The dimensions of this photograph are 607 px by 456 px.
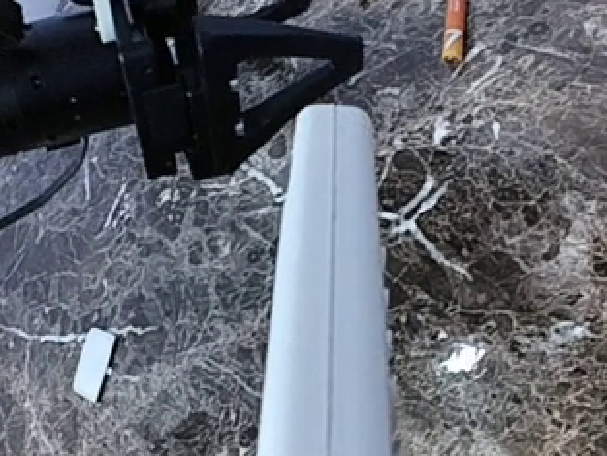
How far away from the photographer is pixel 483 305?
0.871ft

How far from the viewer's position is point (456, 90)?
0.32m

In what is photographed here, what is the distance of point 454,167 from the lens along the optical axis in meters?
0.30

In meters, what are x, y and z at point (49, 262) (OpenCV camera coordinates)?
(-0.227, 0.031, 0.566)

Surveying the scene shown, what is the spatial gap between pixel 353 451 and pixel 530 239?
20.5cm

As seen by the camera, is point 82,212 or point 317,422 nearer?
point 317,422

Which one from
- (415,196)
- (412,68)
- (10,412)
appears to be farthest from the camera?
(10,412)

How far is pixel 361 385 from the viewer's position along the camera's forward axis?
83 millimetres

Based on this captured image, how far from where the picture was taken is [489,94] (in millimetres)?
301

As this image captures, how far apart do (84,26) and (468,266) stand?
7.48 inches

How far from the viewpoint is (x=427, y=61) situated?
0.34 metres

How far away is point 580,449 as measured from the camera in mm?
216

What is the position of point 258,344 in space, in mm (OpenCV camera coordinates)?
(-24, 61, 348)

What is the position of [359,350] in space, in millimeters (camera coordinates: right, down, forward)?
(8, 16, 88)

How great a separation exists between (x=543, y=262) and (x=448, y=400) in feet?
0.22

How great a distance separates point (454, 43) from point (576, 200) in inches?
4.33

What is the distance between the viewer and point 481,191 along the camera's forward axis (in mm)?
286

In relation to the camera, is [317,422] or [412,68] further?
[412,68]

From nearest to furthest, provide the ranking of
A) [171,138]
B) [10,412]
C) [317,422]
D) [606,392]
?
[317,422] < [606,392] < [171,138] < [10,412]

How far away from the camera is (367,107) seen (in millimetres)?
355

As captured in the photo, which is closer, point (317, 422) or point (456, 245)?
point (317, 422)

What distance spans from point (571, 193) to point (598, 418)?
0.300 feet

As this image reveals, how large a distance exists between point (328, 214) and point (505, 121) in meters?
0.20
